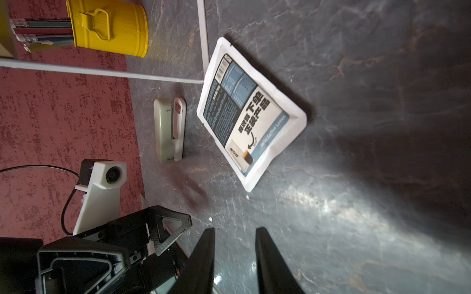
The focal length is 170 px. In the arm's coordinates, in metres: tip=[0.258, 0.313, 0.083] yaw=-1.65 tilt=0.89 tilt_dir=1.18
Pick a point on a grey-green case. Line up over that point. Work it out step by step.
Grey-green case: pixel (169, 130)
Spot straight below the gripper: (297, 195)
Gap right in the picture ≈ -0.197 m
Gap up in the picture ≈ 0.032 m
Picture right, in the arm's axes = (cos(yaw), sin(yaw)) = (cos(-1.65), sin(-1.65)) = (-0.079, -0.997)
Picture up, in the arm's axes = (-sin(yaw), cos(yaw)) = (0.997, -0.079)
Move = gap right * picture right + gap up * picture up = -0.197 * (-0.079, -0.997) + 0.032 * (0.997, -0.079) = (0.047, 0.194) m
New position = tip + move = (0.258, 0.313) + (0.047, 0.194) = (0.305, 0.507) m
Length of the move = sqrt(0.047^2 + 0.194^2) = 0.200 m
Lined up before moving (within 0.02 m)? 0.200 >= 0.02, so no
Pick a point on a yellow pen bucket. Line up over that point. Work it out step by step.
Yellow pen bucket: pixel (112, 25)
Spot straight below the gripper: (297, 195)
Gap right in the picture ≈ -0.328 m
Gap up in the picture ≈ 0.196 m
Picture right, in the arm's axes = (cos(yaw), sin(yaw)) = (cos(-1.65), sin(-1.65)) = (-0.079, -0.997)
Picture up, in the arm's axes = (-sin(yaw), cos(yaw)) = (0.997, -0.079)
Move = gap right * picture right + gap up * picture up = -0.328 * (-0.079, -0.997) + 0.196 * (0.997, -0.079) = (0.221, 0.312) m
New position = tip + move = (0.258, 0.313) + (0.221, 0.312) = (0.479, 0.625) m
Length of the move = sqrt(0.221^2 + 0.312^2) = 0.382 m
Lined up before moving (within 0.02 m)? 0.382 >= 0.02, so no
